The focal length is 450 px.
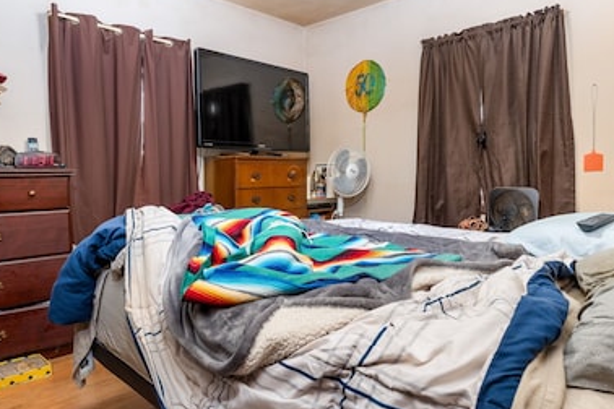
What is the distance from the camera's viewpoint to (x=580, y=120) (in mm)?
2832

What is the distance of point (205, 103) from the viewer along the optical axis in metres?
3.45

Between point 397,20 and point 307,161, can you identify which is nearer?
point 397,20

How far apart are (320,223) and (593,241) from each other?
107 cm

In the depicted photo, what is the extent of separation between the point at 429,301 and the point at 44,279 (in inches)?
85.6

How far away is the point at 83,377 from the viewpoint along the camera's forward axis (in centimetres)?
156

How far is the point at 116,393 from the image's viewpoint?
1.96m

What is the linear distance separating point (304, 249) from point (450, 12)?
112 inches

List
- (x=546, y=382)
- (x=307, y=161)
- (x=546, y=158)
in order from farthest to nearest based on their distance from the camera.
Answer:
(x=307, y=161)
(x=546, y=158)
(x=546, y=382)

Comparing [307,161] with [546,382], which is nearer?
[546,382]

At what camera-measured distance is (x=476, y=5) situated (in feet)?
10.7

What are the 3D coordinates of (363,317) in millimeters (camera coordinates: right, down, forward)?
(112, 223, 890)

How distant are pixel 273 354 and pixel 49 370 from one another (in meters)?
1.82

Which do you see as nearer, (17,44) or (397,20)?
(17,44)

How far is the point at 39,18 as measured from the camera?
2798mm

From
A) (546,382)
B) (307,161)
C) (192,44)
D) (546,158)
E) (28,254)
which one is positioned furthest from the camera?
(307,161)

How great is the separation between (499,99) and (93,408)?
298cm

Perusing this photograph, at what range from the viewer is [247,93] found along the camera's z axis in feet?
12.2

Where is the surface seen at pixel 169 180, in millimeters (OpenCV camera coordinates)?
(-1017, -176, 3348)

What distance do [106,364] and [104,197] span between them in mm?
1771

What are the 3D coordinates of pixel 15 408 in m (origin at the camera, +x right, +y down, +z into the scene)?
(-1.19, 0.83, 1.86)

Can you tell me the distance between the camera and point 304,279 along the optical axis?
42.0 inches

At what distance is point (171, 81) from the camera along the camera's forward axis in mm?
3327
